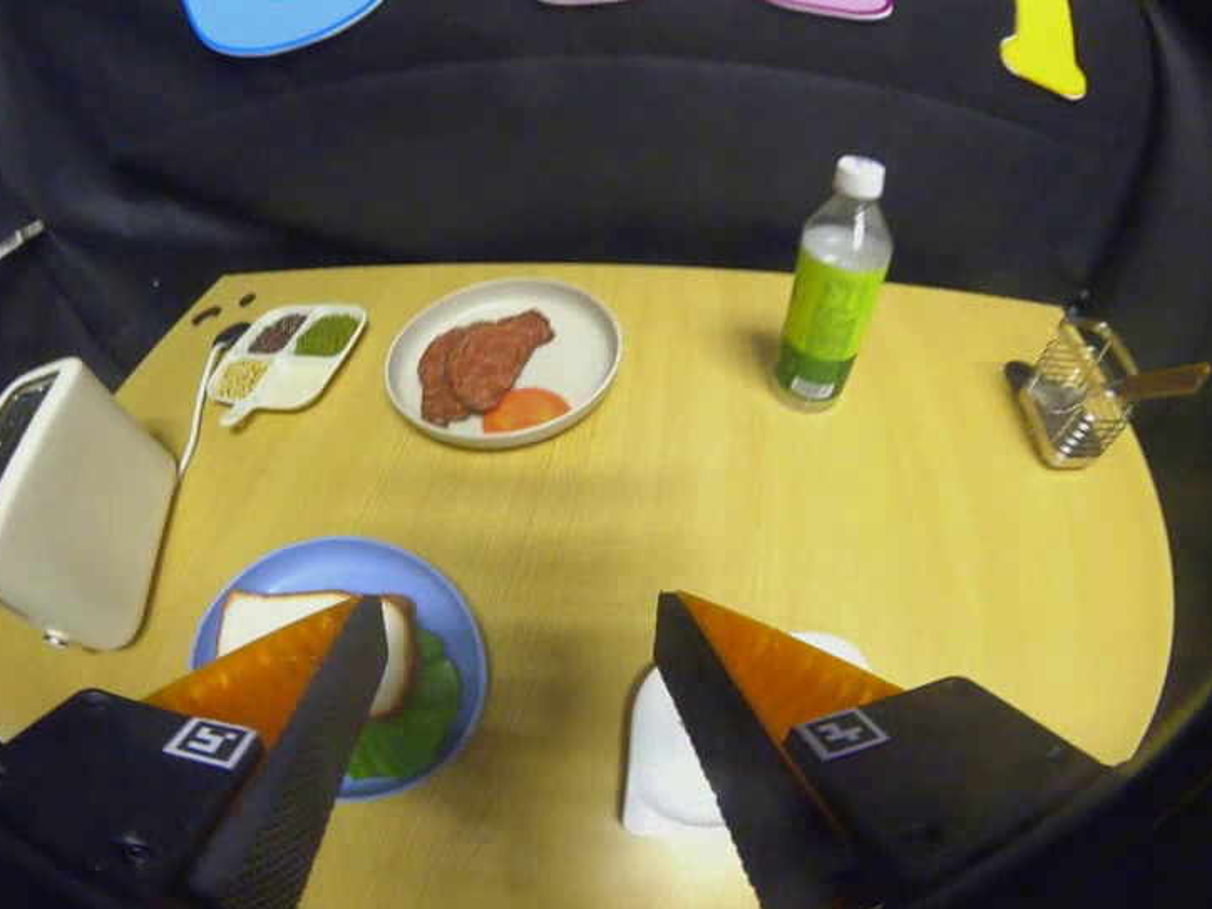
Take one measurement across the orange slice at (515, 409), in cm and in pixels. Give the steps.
Actual span ≈ 6.5 cm
Edge pixels: (484, 414), (567, 403)
Span in pixels = √((567 - 484)² + (414 - 403)²) = 84 px
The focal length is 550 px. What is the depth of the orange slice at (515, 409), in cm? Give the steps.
Distance from the camera = focal length · actual span / span in pixels = 550 · 6.5 / 84 = 42.6 cm
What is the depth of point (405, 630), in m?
0.28
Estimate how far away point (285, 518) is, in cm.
38.6
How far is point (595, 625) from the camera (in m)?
0.29
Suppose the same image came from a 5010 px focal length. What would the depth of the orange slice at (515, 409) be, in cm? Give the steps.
Distance from the camera = focal length · actual span / span in pixels = 5010 · 6.5 / 84 = 387.7 cm
